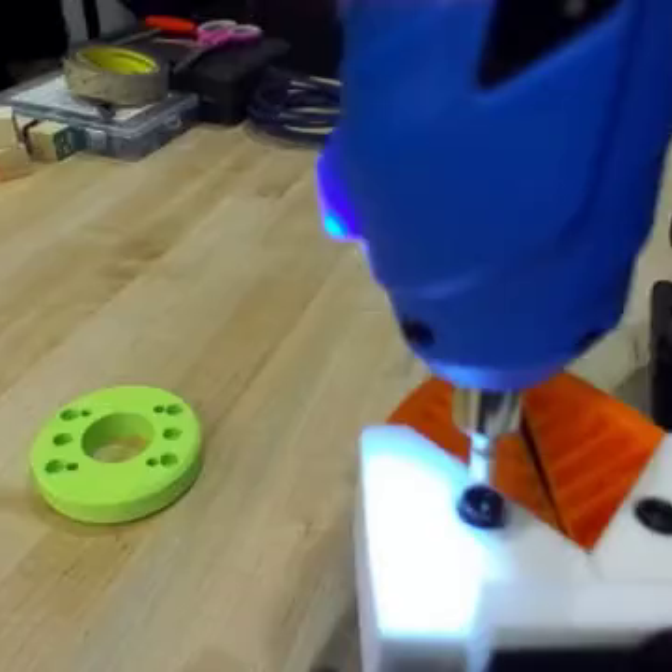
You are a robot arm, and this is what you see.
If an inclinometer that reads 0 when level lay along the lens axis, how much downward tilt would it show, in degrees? 37°
